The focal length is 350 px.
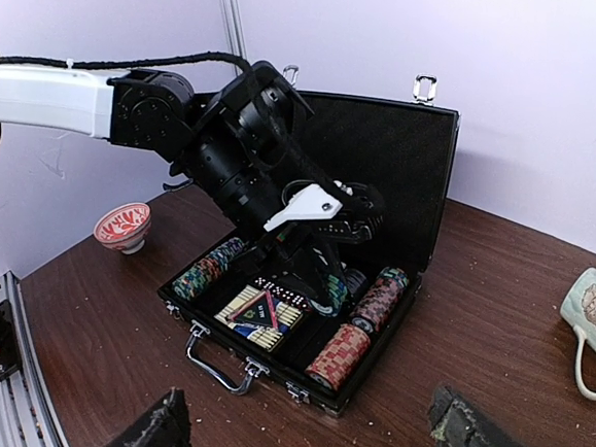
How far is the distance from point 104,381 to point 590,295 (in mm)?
601

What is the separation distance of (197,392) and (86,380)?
0.544 feet

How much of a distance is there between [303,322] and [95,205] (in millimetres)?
586

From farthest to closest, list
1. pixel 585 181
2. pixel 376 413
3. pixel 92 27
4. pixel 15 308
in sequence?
pixel 92 27
pixel 15 308
pixel 585 181
pixel 376 413

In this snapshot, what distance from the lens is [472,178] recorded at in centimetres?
56.0

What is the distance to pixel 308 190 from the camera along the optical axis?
0.297m

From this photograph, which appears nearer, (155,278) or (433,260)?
(433,260)

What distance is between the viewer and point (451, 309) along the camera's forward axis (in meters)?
0.407

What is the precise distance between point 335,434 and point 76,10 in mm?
833

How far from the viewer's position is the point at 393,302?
391mm

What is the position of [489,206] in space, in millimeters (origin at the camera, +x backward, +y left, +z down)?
(-557, -340, -30)

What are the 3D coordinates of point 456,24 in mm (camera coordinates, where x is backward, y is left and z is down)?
(-446, -246, -312)

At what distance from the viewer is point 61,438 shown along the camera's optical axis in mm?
300

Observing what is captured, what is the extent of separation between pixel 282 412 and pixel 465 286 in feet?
0.945

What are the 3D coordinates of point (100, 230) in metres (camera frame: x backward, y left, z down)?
(-0.570, 0.362, 0.012)

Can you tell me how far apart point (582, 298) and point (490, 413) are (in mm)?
171

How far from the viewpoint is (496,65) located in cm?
43.6

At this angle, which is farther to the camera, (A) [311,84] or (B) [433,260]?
(A) [311,84]

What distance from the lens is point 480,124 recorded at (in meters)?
0.503

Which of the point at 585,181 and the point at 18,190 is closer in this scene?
the point at 585,181

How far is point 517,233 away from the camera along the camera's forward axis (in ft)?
1.647

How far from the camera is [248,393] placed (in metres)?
0.351

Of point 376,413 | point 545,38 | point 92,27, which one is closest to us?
point 376,413
